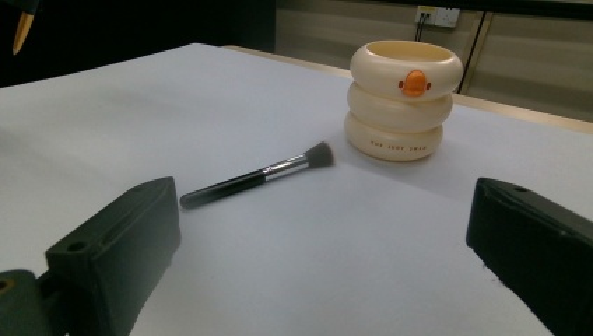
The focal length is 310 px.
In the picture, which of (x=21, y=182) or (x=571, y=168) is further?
(x=571, y=168)

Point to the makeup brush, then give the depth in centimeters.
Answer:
[259, 174], 27.3 centimeters

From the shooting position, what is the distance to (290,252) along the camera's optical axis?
21.5 cm

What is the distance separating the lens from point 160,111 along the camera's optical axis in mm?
401

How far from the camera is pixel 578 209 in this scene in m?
0.254

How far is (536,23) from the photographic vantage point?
1177 mm

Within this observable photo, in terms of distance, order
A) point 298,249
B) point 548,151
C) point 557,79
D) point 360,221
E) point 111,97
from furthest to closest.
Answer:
point 557,79, point 111,97, point 548,151, point 360,221, point 298,249

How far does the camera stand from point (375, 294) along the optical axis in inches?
7.44

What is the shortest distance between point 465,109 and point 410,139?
7.32 inches

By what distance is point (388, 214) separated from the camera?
24.8 cm

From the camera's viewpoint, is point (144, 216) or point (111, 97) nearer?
point (144, 216)

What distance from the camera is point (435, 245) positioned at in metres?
0.221

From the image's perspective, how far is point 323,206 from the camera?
0.255 meters

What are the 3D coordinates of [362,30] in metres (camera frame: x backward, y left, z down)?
(-1.520, -0.335, -0.688)

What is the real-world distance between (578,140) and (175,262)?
44.3 cm

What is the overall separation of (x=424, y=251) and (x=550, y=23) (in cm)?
142.4

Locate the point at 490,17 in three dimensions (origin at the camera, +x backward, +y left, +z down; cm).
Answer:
(-123.9, -79.7, -61.5)

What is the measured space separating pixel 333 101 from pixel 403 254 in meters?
0.268
